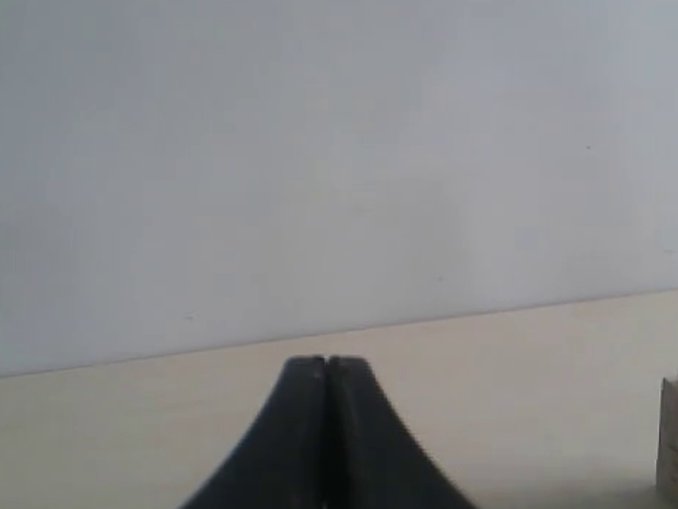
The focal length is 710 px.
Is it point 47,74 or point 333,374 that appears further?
point 47,74

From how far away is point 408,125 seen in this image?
2.243 feet

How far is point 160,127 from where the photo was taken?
64.9cm

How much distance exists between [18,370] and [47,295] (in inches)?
3.29

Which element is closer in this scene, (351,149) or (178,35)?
(178,35)

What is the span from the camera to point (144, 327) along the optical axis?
2.335 feet

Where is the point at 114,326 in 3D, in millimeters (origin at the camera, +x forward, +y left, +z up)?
(706, 221, -70)

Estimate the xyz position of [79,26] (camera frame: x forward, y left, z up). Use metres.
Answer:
(0.610, 0.225, 0.197)

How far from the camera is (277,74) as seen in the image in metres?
0.649

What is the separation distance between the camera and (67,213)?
0.662 meters

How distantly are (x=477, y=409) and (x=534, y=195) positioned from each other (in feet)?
0.812

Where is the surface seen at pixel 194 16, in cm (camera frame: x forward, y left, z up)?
(62.1, 12.8, 21.0)

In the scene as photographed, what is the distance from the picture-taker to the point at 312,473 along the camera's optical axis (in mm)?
84

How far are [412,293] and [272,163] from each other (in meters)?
0.199

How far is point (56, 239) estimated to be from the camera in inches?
26.32

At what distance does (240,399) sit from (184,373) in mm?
83

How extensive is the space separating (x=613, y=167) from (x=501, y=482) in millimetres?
373

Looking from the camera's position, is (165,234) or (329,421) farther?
(165,234)

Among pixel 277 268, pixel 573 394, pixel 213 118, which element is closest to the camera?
pixel 573 394

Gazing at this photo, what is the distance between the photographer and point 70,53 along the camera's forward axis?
616mm

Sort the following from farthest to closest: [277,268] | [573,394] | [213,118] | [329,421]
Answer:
[277,268], [213,118], [573,394], [329,421]

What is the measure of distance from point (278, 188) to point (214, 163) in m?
0.065

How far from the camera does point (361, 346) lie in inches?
27.73
